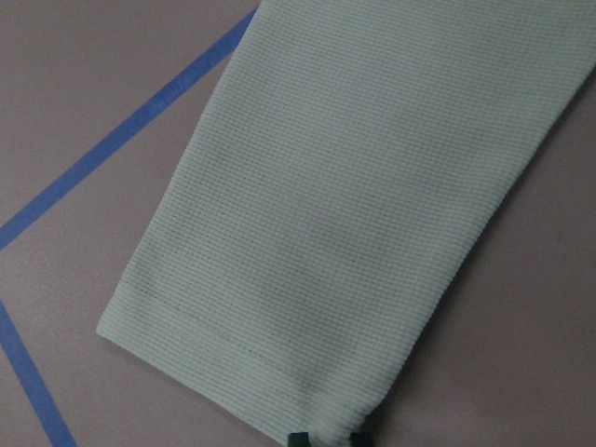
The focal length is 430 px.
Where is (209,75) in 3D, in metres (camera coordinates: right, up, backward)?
(-0.042, 0.070, -0.203)

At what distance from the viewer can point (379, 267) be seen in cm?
16.9

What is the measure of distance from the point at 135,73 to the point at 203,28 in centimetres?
4.0

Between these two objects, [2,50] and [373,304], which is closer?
[373,304]

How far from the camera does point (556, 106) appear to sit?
167 mm

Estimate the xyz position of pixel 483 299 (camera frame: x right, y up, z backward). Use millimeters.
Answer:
(69, -27, -161)

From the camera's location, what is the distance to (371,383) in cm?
15.9

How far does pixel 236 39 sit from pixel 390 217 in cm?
11.1

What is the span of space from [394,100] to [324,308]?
3.58 inches

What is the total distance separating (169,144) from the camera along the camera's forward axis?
0.201 m

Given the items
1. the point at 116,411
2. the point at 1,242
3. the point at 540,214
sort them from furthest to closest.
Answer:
1. the point at 1,242
2. the point at 116,411
3. the point at 540,214

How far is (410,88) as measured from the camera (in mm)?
181

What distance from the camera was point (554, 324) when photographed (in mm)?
155

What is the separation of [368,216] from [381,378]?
0.062 metres

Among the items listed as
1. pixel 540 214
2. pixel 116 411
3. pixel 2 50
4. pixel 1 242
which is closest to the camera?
pixel 540 214

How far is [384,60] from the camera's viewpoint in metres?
0.186

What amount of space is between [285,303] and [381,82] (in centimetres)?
10.1

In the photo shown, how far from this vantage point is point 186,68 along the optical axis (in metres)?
0.206

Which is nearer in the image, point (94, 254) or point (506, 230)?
point (506, 230)

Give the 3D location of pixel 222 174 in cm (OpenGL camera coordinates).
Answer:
(-3.4, 2.3, -19.1)

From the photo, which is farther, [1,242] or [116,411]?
[1,242]

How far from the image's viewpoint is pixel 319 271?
0.173 meters

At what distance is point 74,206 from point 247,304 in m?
0.099
